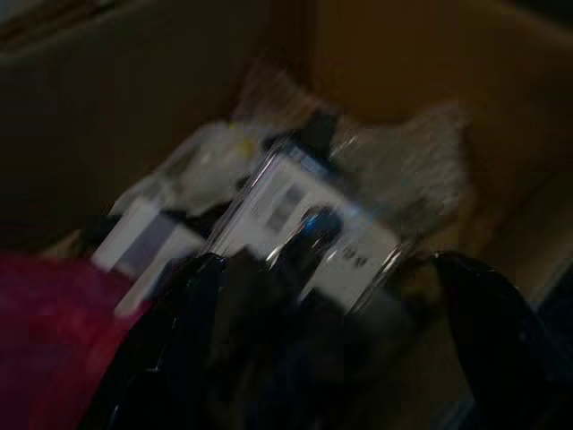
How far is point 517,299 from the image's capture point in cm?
7.9

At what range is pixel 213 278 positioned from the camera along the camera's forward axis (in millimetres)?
101

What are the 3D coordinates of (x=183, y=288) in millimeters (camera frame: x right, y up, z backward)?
(-25, -17, -85)

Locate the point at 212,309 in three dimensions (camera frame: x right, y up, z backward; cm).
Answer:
(-2.2, -2.6, -9.9)

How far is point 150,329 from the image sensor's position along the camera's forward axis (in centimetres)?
7.5

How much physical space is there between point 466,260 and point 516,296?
19 mm

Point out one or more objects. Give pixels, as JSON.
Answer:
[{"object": "clear plastic packet", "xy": [309, 225]}]

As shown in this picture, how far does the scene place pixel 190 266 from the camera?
9.4cm

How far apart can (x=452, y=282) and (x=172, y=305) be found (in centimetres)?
7.4

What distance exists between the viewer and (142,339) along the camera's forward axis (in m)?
0.07

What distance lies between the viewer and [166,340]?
2.77 inches

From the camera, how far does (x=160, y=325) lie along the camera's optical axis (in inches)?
2.95

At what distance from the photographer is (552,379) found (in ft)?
0.21
